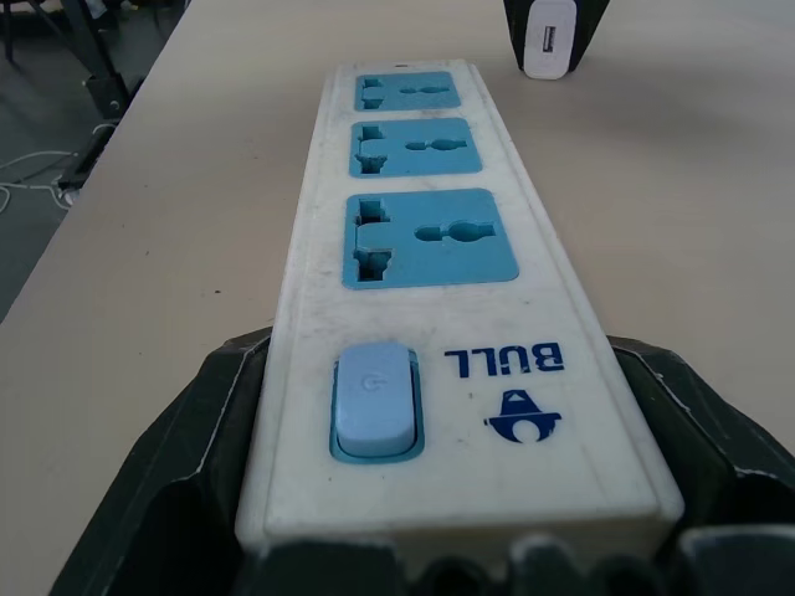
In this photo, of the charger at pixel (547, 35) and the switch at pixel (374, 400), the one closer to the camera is the switch.
